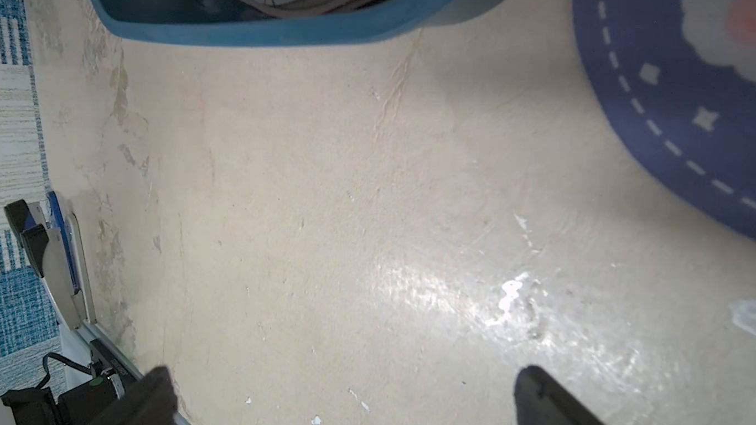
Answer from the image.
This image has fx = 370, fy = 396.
| wrist-cam fingertip alignment to the blue coaster at (741, 109) (centimeters; use signs: + is right and down) | 11.4, -5.7 |
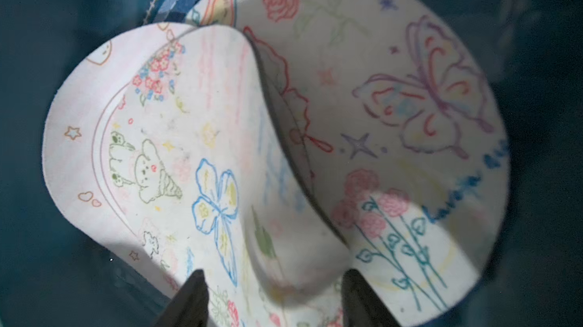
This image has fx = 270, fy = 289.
| wrist-cam fingertip alignment to the teal storage box at (25, 107) (centimeters; use signs: + is right and down) | -14.4, -3.5 |
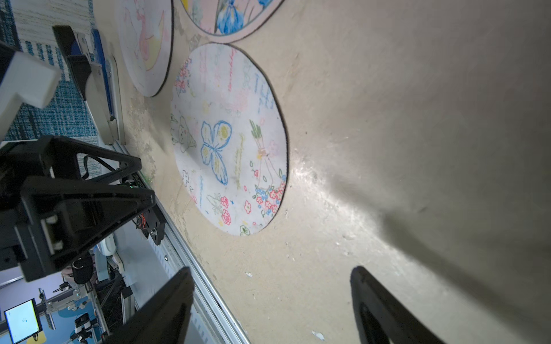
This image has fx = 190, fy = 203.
| wrist-cam fingertip alignment to the butterfly coaster at (230, 140) (centimeters; positive means right and down) | -4.1, -3.0 |
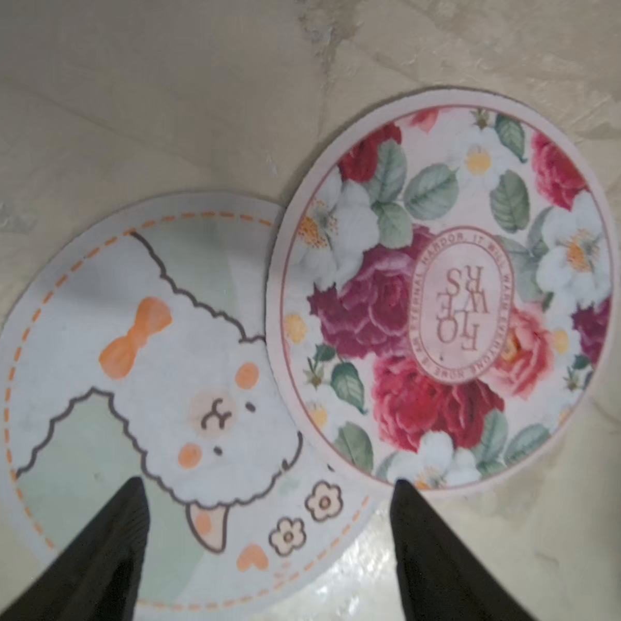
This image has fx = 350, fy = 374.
| wrist-cam fingertip alignment to the rose coaster at (442, 291) (centimeters; use signs: + is right and down) | 7.1, -2.2 |
